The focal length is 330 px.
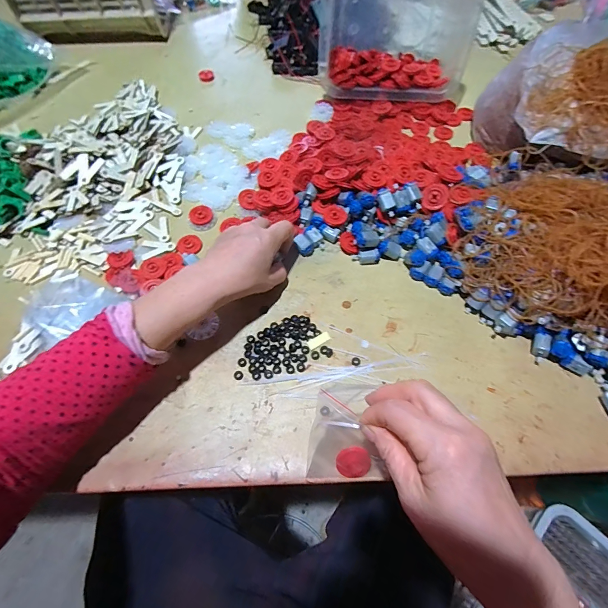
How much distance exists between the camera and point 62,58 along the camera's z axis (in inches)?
23.84

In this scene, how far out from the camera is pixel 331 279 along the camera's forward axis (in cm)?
43.4

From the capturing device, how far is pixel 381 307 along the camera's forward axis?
413mm

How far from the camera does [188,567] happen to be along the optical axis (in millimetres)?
390

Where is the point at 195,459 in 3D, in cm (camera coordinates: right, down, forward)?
(-10.7, 15.4, 33.0)

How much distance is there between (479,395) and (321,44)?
56.3 centimetres

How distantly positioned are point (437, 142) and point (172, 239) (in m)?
0.450

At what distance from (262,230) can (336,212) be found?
132 mm

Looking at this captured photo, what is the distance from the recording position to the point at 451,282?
414mm

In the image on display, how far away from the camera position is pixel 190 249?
1.466 ft

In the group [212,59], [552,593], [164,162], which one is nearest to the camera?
[552,593]

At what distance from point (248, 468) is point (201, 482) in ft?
0.150

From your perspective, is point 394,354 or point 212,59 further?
point 212,59

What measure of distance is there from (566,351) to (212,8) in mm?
953

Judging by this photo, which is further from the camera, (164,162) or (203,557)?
(164,162)

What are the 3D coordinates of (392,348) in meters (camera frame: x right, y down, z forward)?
(0.103, 0.052, 0.389)

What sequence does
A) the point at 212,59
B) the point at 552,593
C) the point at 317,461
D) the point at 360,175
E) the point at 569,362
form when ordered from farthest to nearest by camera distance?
1. the point at 212,59
2. the point at 360,175
3. the point at 569,362
4. the point at 317,461
5. the point at 552,593

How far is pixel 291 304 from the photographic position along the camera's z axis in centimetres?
41.5

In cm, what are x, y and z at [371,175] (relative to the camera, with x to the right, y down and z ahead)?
(9.0, -17.1, 44.5)

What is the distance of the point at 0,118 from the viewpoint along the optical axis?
57.3cm

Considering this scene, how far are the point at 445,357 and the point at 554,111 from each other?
1.168 ft

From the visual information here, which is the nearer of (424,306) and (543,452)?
(543,452)

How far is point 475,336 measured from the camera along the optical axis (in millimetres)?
393
